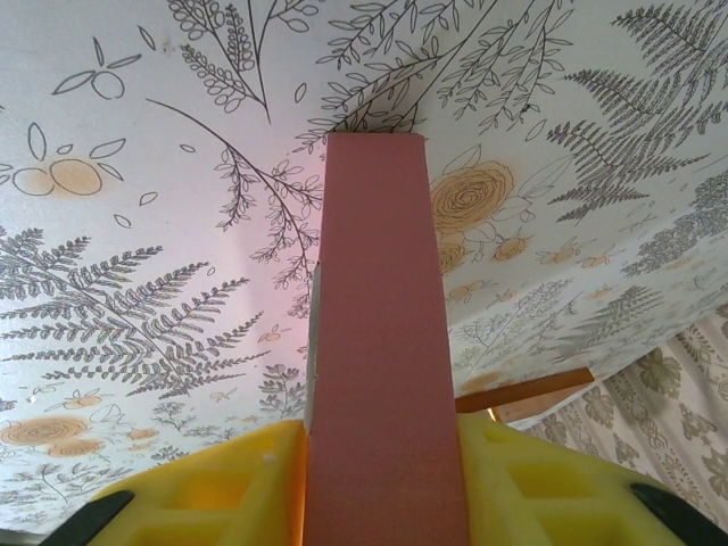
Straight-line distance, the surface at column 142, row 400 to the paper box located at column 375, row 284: 21 centimeters.
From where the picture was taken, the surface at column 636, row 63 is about 14 centimeters away.
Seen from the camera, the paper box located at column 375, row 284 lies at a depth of 10 centimeters.
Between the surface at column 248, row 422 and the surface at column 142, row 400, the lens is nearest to the surface at column 142, row 400.
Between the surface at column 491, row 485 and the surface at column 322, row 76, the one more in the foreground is the surface at column 491, row 485.
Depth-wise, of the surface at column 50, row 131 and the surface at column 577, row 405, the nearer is the surface at column 50, row 131.
